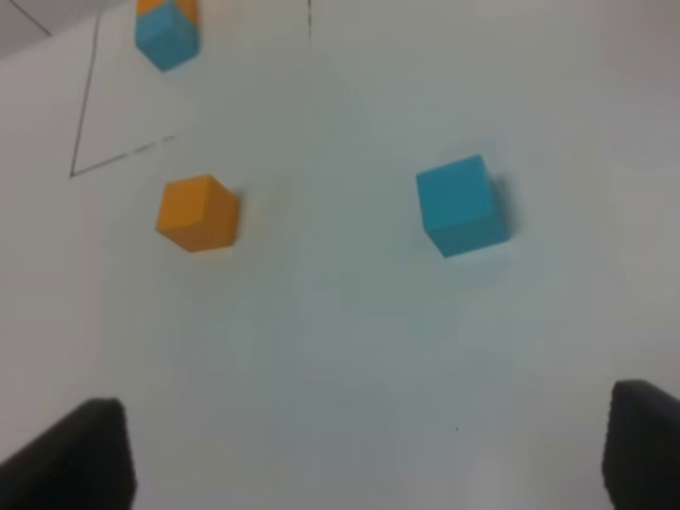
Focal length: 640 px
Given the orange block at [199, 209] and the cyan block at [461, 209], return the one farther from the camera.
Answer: the orange block
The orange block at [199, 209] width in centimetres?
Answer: 5.6 centimeters
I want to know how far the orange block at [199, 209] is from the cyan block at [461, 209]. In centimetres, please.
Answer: 18.9 centimeters
